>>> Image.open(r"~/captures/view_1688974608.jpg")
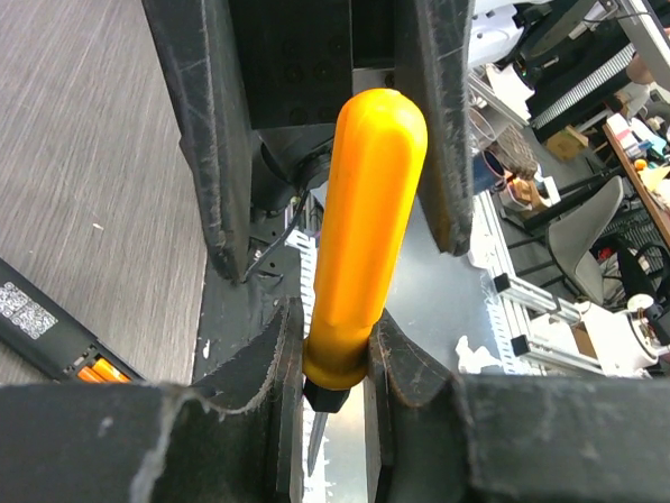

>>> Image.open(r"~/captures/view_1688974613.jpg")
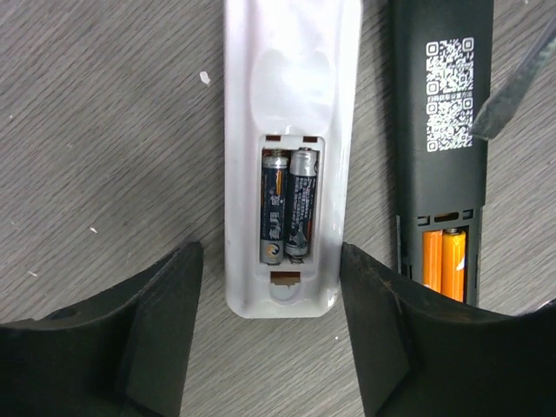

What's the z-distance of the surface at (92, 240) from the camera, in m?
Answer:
0.147
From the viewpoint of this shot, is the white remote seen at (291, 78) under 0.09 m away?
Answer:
nope
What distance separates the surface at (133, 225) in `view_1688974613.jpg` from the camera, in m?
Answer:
0.147
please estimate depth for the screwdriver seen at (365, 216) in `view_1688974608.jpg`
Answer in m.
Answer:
0.085
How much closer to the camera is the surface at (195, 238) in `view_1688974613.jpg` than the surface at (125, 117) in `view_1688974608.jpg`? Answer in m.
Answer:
0.292
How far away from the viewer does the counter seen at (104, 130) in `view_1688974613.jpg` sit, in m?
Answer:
0.136
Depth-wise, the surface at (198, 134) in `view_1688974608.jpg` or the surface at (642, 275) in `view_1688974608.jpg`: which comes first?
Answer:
surface at (198, 134) in `view_1688974608.jpg`
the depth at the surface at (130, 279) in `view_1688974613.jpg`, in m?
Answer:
0.102
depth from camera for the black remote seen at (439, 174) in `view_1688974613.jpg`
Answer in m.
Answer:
0.138
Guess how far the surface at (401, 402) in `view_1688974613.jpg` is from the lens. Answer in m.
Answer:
0.081
